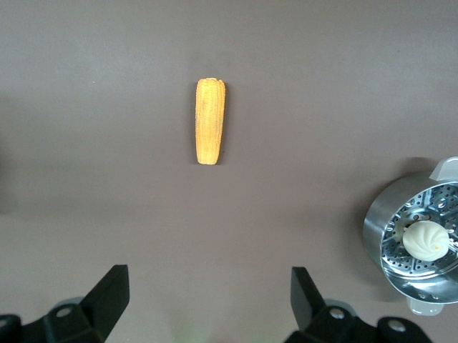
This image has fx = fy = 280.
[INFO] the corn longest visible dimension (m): 0.152
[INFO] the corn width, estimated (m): 0.048
